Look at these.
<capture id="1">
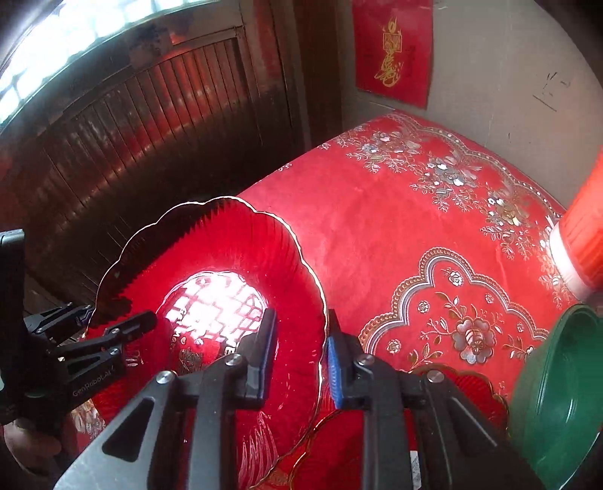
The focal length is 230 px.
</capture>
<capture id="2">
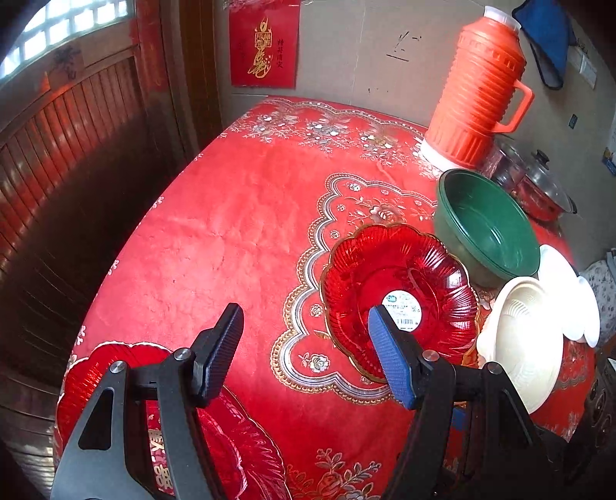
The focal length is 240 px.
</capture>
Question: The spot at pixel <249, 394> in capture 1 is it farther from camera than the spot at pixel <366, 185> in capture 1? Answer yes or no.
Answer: No

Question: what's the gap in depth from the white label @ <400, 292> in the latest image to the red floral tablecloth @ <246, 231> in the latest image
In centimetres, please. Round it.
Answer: Around 3 centimeters, I think.

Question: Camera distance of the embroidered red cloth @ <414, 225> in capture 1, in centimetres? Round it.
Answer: Looks like 22 centimeters.

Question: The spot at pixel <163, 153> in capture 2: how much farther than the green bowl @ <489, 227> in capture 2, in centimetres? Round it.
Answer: The gap is 20 centimeters.

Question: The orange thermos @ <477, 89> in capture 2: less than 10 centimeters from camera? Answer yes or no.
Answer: No

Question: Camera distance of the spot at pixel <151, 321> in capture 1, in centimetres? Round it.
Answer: Depth: 17 centimeters.

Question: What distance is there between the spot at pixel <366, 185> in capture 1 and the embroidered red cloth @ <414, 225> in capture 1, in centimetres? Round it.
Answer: Best guess: 8 centimeters.

